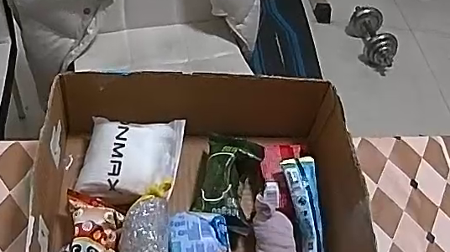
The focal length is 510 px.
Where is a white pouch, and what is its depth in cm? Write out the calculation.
Pixel: (131, 154)
Edge pixels: (84, 158), (178, 159)
Apparent span = sqrt((178 - 84)**2 + (159 - 158)**2) = 94 px
True span ~ 11.0 cm
Distance from the camera = focal length * true span / apparent span = 510 * 11.0 / 94 = 59.7 cm
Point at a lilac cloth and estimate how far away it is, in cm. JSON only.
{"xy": [278, 242], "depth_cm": 53.7}
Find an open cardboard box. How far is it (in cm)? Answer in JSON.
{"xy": [353, 187], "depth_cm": 52.8}
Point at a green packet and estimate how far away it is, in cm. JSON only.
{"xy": [232, 187], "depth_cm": 57.6}
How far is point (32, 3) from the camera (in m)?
1.124
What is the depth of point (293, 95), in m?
0.615
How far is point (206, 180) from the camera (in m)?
0.593
